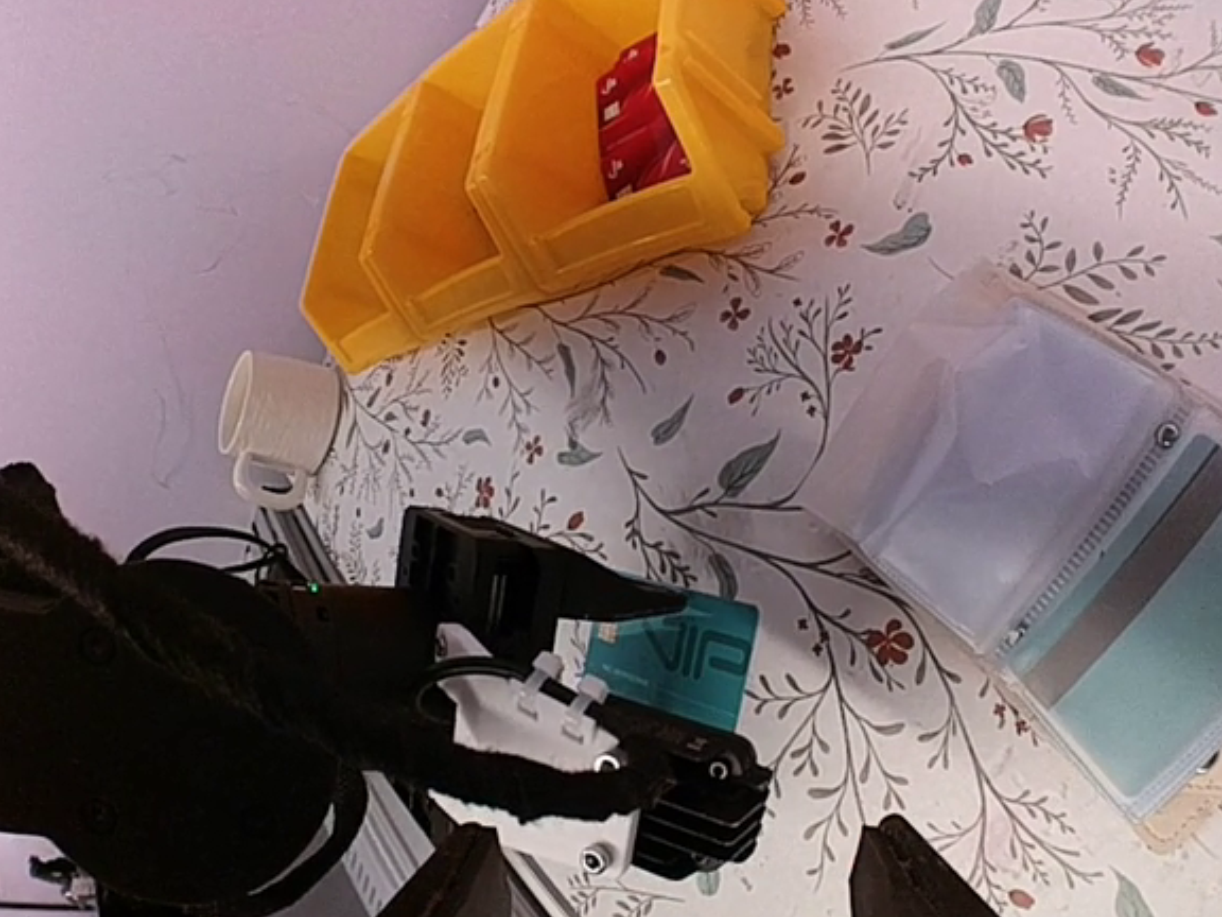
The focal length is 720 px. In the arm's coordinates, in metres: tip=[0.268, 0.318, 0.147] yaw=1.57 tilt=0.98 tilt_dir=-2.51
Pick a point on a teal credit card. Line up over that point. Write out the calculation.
Teal credit card: at (682, 661)
Spot straight below the gripper: (985, 754)
Error right in the image ≈ -0.117 m
Error up in the image ≈ 0.039 m
Image right, in the arm's axes = (cos(yaw), sin(yaw)) = (cos(1.57), sin(1.57)) = (0.001, 1.000)
Image up, in the arm's axes = (-sin(yaw), cos(yaw)) = (-1.000, 0.001)
Move = error right × image right + error up × image up = -0.117 × (0.001, 1.000) + 0.039 × (-1.000, 0.001) = (-0.039, -0.117) m
Goal = tip + move = (0.268, 0.318) + (-0.039, -0.117) = (0.229, 0.201) m
Distance to move = √((-0.039)² + (-0.117)²) = 0.123 m
Already lined up (within 0.02 m)? 0.123 ≥ 0.02, so no
